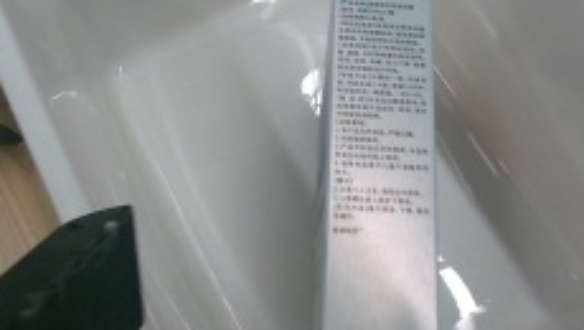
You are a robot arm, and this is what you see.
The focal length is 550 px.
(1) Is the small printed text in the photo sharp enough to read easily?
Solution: No, the image is low in resolution and the small text is blurry.
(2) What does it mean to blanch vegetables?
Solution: Boil them briefly, then cool quickly
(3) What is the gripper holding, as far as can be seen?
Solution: Nothing that can be seen
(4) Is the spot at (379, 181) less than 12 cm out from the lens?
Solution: No
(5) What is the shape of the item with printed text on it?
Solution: Long, narrow and rectangular
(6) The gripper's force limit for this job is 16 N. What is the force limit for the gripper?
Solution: 16 N
